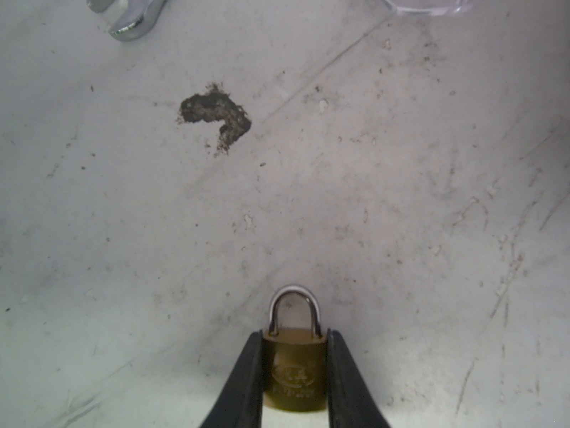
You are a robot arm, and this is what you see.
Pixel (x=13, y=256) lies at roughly 12.0 centimeters from the camera.
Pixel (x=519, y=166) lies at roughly 8.6 centimeters from the camera.
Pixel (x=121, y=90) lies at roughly 11.0 centimeters from the camera.
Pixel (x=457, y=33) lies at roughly 8.8 centimeters from the camera.
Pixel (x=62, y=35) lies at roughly 11.4 centimeters from the camera.
